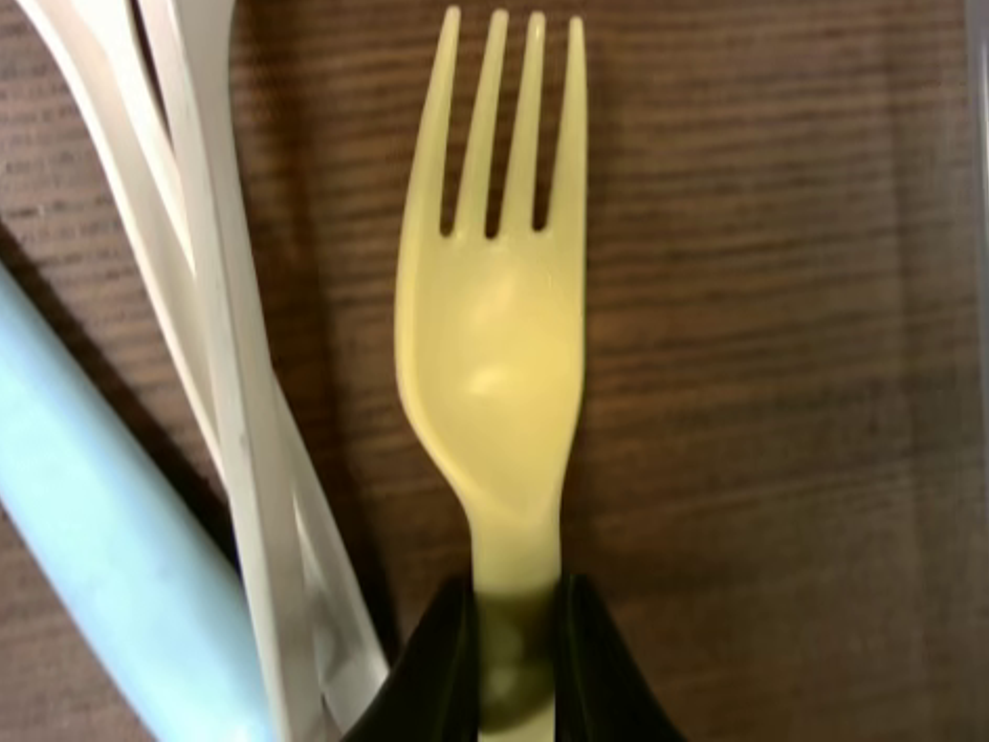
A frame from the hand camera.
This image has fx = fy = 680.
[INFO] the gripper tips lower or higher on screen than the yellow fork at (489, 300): lower
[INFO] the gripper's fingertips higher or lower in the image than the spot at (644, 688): higher
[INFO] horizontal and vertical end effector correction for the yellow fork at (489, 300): 0 centimetres to the left; 4 centimetres up
